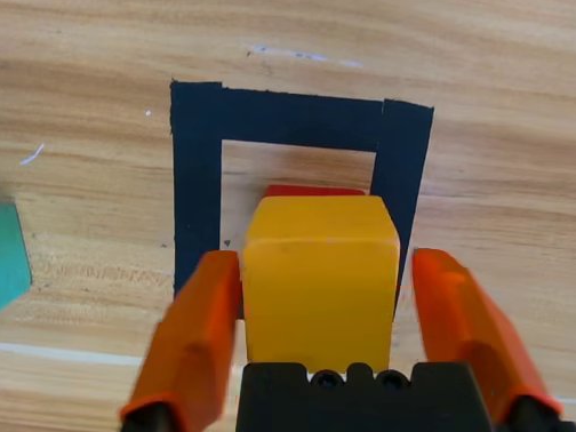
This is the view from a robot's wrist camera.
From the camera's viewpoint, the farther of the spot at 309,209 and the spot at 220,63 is the spot at 220,63.
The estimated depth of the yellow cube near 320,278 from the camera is 4.4 inches.
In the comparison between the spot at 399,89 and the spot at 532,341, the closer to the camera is the spot at 399,89.
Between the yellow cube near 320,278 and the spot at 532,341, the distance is 5.7 inches.
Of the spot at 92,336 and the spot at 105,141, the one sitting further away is the spot at 92,336.
